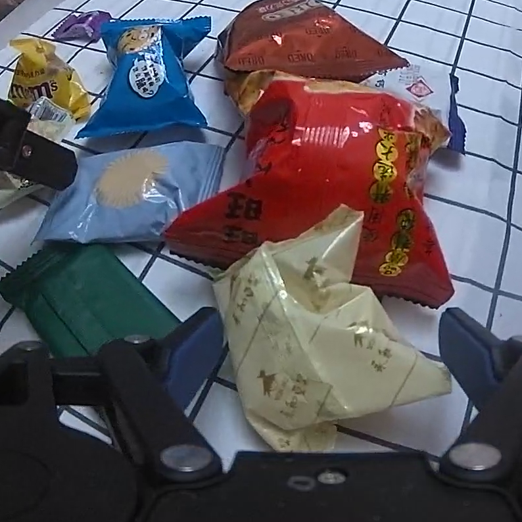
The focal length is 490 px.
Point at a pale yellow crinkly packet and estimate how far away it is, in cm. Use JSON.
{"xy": [319, 355], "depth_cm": 13.9}
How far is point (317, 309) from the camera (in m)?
0.146
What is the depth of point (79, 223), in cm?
19.1
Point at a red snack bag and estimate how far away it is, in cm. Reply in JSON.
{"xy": [327, 144], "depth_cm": 15.8}
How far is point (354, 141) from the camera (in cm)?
16.0
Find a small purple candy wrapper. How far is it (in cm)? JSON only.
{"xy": [78, 26], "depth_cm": 29.4}
